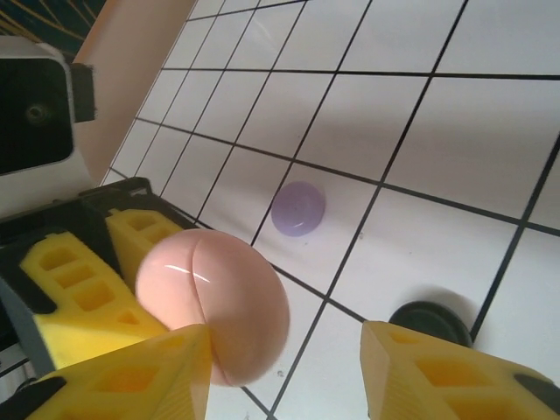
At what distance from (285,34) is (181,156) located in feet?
0.68

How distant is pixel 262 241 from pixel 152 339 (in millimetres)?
253

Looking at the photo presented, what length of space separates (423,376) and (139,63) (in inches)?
28.63

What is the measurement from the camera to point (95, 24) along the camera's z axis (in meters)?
0.59

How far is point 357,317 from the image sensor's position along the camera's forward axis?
0.822ft

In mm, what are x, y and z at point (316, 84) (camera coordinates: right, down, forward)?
(38, -135, 360)

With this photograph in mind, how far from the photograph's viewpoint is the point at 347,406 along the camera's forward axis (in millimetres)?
234

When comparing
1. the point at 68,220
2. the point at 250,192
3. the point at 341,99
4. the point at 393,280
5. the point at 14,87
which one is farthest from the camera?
the point at 250,192

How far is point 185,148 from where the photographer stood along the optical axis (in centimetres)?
47.5

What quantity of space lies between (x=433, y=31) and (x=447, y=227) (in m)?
0.18

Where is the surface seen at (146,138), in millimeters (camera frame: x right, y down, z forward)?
(-217, -122, 562)

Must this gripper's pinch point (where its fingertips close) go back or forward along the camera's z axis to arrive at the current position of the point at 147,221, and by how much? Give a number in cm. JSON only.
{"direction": "forward", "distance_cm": 4.8}

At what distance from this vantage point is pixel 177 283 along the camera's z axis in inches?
3.66

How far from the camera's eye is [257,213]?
1.143ft

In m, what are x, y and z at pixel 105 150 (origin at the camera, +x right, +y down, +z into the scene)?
(-0.330, -0.119, 0.651)

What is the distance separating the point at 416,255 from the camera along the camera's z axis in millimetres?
240

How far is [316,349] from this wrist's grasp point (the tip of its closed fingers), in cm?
18.4

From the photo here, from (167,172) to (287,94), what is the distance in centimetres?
20.8

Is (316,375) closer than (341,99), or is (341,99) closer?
(316,375)

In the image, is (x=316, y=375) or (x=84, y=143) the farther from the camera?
(x=84, y=143)

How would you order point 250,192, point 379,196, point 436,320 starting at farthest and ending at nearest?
point 250,192
point 379,196
point 436,320

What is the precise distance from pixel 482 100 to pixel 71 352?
28.3 cm

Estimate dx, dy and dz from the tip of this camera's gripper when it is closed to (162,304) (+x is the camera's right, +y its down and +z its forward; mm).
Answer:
(-35, -8, 5)

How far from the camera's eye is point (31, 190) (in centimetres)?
13.6

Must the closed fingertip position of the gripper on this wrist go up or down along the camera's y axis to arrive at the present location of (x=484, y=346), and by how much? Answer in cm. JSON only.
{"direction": "down", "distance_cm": 4.3}

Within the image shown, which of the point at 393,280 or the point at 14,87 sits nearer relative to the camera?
the point at 14,87

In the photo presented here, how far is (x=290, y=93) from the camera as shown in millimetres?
381
